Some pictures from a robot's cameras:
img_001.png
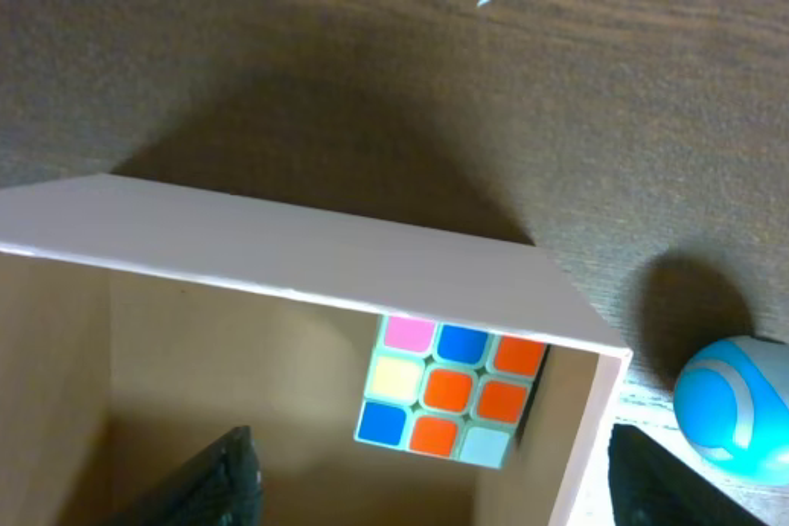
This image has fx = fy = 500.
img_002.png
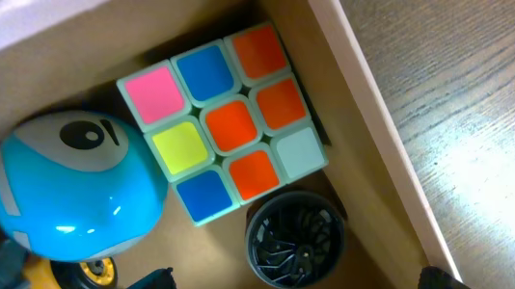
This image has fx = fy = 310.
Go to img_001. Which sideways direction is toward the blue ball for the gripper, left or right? right
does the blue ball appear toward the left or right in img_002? left
